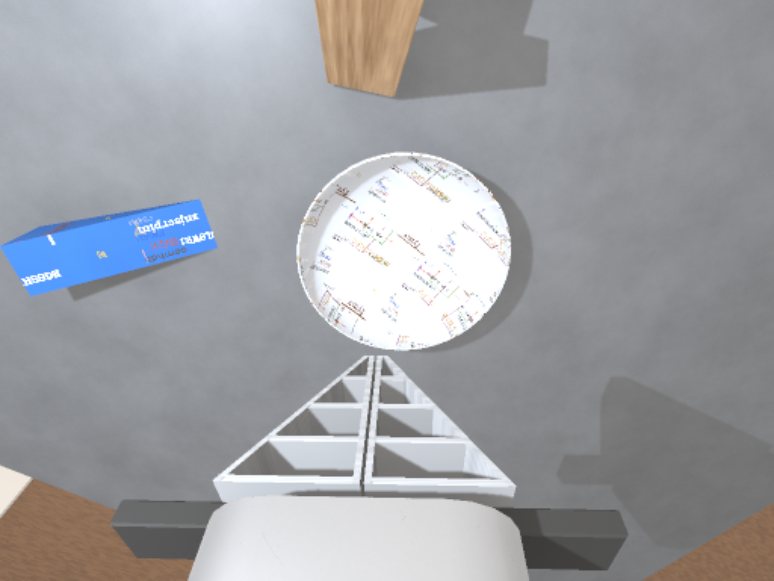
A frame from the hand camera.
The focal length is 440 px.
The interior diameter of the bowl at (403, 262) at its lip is 15.7 centimetres.
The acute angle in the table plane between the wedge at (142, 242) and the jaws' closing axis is 8°.
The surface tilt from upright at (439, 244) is 90°.
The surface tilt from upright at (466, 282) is 57°.
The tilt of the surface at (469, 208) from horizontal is 32°.
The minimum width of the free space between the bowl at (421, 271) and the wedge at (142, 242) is 8.1 centimetres.
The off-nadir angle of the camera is 28°.
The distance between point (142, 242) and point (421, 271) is 22.4 centimetres.
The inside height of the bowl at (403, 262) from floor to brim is 3.6 centimetres.
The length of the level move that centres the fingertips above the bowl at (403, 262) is 4.9 centimetres.
